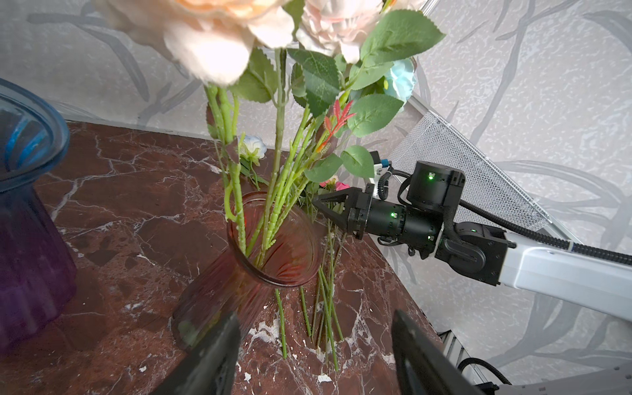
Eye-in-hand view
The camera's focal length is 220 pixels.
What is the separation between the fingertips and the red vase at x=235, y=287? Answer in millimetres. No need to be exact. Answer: Around 151 mm.
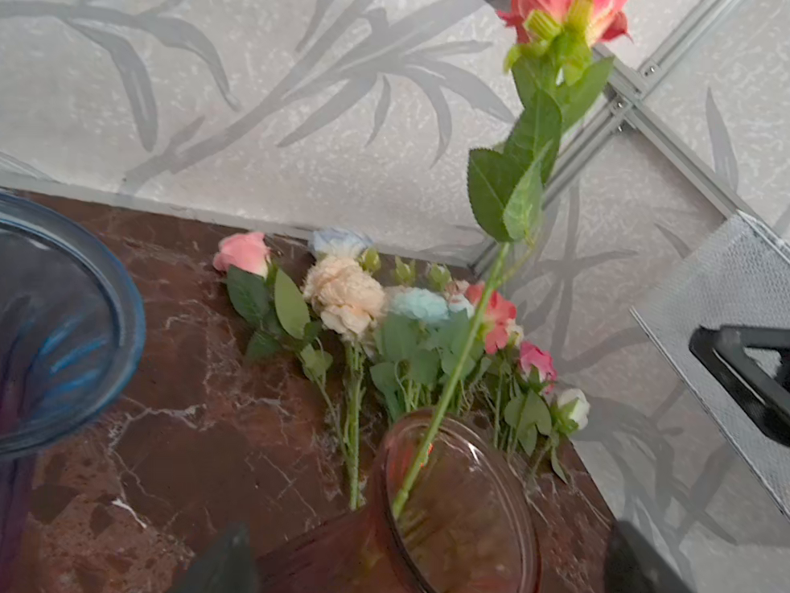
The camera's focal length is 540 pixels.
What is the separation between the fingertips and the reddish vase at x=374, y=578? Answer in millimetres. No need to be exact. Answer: Around 180 mm.
